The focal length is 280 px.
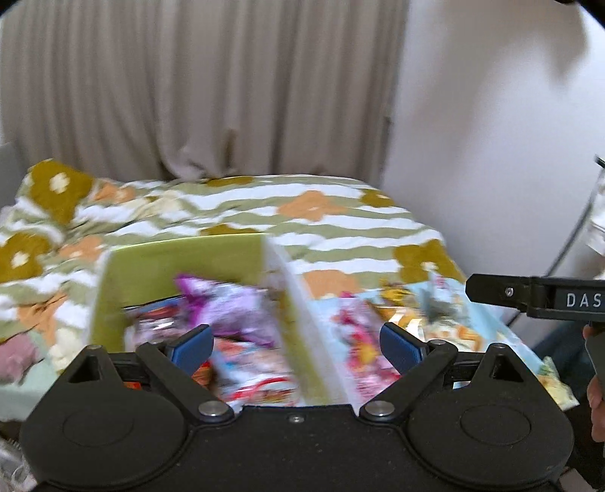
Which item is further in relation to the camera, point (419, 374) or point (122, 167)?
point (122, 167)

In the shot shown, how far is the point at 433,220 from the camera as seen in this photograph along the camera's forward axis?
48.64 inches

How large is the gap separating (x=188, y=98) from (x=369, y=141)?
3.291ft

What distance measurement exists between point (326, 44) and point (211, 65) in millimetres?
570

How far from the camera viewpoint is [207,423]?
0.055 metres

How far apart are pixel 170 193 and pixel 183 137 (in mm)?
320

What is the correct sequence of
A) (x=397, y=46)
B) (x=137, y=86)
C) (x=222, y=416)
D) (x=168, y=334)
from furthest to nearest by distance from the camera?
(x=397, y=46) → (x=137, y=86) → (x=168, y=334) → (x=222, y=416)

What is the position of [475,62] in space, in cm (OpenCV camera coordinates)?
(75.0, -83.5, 77.0)

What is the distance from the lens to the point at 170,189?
1.078m

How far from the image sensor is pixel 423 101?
3.710 ft

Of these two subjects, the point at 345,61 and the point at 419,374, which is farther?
the point at 345,61

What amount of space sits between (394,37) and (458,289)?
4.540 ft

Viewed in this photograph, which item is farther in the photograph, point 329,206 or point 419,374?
point 329,206

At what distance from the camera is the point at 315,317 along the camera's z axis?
30.1 centimetres

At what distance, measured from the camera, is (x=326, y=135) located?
4.561 feet

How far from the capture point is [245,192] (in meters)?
1.144

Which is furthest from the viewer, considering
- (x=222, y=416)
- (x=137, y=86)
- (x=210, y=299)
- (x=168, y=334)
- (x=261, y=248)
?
(x=137, y=86)

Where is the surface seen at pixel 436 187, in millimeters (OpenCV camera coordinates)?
(662, -352, 1187)

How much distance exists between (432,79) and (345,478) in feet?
4.907

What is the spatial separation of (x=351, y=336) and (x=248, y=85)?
1.219 m

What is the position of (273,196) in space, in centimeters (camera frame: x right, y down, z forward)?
(-9.9, -27.0, 114.7)

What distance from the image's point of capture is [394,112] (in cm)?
134.8

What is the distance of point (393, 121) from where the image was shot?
4.520ft
